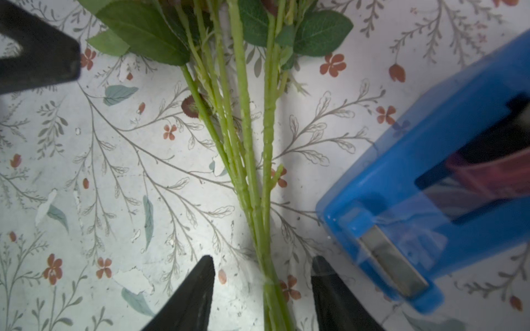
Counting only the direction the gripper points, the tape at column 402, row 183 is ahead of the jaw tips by 0.7 centimetres.
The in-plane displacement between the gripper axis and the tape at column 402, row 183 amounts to 6.1 centimetres right and 4.3 centimetres up.
